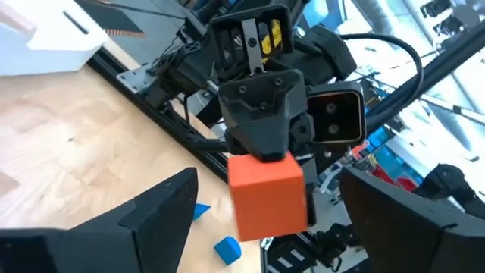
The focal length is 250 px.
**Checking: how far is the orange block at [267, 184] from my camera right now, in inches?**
4 inches

